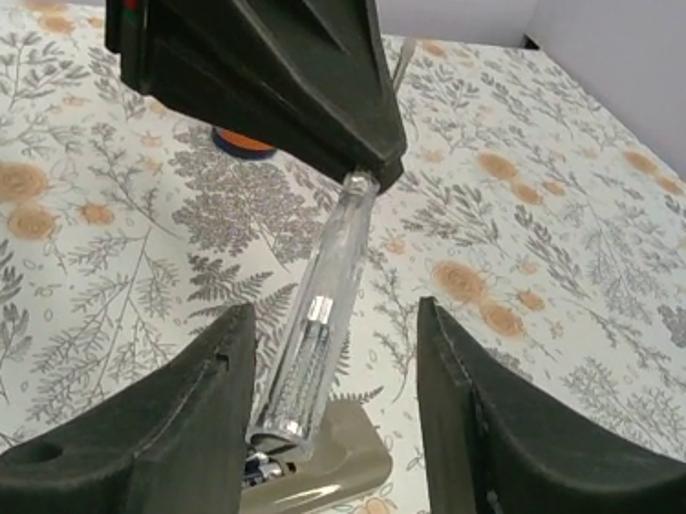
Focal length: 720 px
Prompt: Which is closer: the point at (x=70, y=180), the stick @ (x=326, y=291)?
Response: The stick @ (x=326, y=291) is in front.

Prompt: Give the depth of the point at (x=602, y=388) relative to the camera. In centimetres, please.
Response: That's 47.3 centimetres.

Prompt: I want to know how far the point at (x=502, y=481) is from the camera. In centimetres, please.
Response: I'd say 6.9 centimetres.

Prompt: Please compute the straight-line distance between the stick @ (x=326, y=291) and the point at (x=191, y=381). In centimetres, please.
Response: approx 4.5 centimetres

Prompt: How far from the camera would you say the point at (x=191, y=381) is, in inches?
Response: Close to 4.0 inches.

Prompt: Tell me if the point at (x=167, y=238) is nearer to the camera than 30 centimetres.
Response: Nope.

